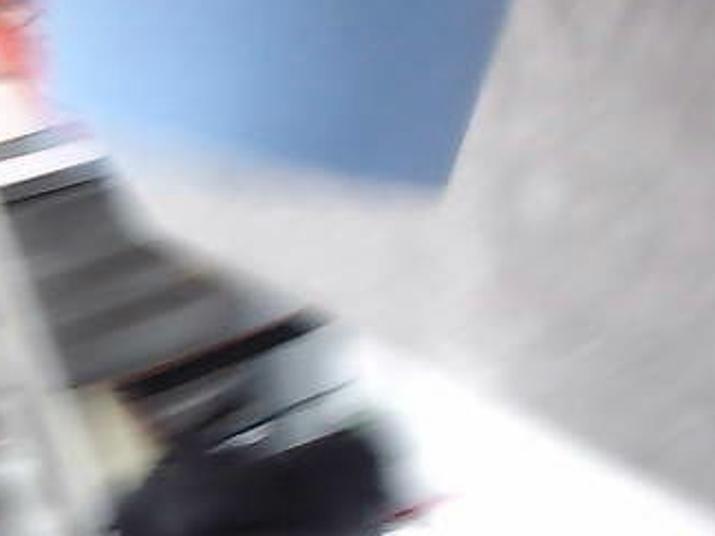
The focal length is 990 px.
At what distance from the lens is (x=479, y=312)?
38.0 cm

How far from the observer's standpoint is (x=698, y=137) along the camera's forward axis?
0.27 m

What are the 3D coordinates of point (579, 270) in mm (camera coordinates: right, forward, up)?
(72, 324, -1)

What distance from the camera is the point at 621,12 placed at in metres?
0.28

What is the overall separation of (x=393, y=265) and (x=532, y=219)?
0.10 m

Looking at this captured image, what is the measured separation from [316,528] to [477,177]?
20.7cm

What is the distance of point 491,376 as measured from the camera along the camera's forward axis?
384 mm

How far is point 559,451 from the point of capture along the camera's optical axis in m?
0.36

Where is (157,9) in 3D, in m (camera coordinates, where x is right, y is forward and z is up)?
(-0.028, 0.143, 0.036)

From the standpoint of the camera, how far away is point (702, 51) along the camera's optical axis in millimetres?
260

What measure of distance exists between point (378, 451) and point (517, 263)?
0.17 metres

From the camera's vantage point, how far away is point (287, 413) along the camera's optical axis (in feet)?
1.77

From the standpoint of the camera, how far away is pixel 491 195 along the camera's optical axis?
13.93 inches

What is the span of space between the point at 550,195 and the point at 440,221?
0.07m

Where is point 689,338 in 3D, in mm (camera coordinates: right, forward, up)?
(96, 289, -21)

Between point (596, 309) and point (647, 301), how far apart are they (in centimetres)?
2.3

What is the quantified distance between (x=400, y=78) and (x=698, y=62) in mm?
139

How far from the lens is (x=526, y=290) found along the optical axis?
0.35 metres
